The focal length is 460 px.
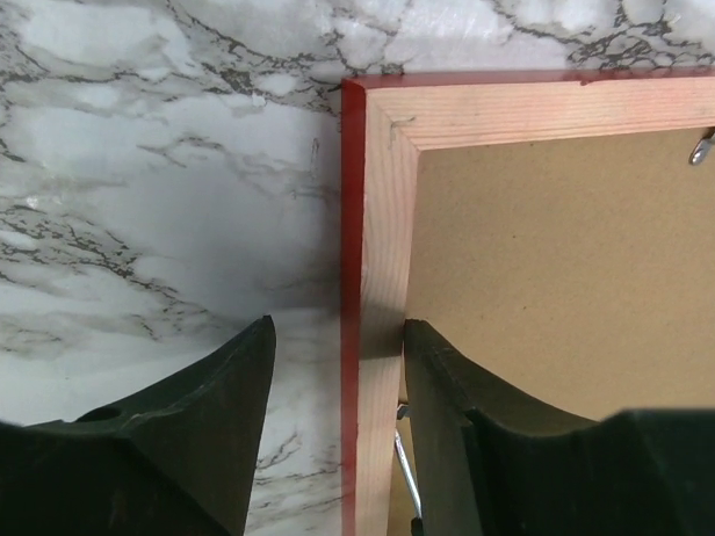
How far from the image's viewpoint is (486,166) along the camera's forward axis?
0.453 ft

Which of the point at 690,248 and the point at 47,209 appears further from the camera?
the point at 690,248

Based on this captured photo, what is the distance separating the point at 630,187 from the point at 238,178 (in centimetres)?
13.6

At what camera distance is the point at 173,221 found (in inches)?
4.90

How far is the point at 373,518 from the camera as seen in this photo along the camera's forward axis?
7.65 inches

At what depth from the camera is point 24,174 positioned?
10.8 cm

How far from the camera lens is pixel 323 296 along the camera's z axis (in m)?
0.153

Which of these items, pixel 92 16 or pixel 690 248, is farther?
pixel 690 248

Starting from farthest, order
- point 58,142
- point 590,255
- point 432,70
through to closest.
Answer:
point 590,255, point 432,70, point 58,142

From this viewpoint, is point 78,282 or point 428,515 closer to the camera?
point 428,515

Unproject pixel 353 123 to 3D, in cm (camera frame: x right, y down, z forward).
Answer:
(-0.1, -3.7, 11.7)

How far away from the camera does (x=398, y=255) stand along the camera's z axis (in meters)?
0.130

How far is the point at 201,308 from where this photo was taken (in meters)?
0.140

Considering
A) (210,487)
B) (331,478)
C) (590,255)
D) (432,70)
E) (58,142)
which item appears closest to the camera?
(210,487)

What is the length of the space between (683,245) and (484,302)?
0.095 m

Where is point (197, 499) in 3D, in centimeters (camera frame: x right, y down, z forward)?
(-2.8, 4.0, 7.8)

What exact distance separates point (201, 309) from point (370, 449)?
81 millimetres

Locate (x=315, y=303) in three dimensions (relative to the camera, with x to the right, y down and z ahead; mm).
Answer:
(-14, 12, 153)

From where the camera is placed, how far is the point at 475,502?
2.40 inches

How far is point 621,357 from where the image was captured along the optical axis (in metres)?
0.216

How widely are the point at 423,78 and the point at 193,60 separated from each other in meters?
0.057

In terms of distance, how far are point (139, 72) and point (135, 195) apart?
0.030 meters

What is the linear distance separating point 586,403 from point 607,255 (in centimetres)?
9.1
